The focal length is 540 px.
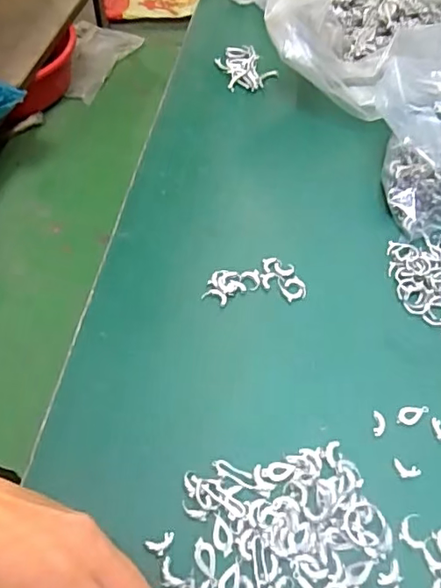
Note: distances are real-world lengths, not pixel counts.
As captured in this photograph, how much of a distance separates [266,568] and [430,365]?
0.153 m

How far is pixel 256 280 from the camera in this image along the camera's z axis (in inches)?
14.79

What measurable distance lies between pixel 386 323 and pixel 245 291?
0.095 metres

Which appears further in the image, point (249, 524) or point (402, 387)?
point (402, 387)

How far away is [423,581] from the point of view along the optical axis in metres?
0.287

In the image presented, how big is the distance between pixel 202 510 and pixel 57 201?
1.203 m

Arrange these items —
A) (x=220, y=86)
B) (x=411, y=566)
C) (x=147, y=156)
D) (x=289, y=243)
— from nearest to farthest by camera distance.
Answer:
(x=411, y=566)
(x=289, y=243)
(x=147, y=156)
(x=220, y=86)

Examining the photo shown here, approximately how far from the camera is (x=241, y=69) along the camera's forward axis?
497 millimetres

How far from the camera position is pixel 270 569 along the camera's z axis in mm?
286

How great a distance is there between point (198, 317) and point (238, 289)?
1.33 inches

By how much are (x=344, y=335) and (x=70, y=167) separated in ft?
4.029

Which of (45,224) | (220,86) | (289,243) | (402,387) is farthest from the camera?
(45,224)

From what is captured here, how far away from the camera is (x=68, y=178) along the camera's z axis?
1.409 metres

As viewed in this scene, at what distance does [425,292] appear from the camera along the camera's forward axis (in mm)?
371

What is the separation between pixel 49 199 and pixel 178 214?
1.063 metres

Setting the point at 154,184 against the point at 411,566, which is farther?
the point at 154,184

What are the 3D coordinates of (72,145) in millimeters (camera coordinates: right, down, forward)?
(-410, -416, 1455)

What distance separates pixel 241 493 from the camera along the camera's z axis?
0.303 metres

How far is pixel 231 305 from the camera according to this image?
36.7 cm

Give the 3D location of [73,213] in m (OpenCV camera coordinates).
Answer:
(-0.374, -0.211, 1.365)

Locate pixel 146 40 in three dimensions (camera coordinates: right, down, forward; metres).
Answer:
(-0.251, -0.859, 1.726)

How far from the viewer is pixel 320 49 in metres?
0.432
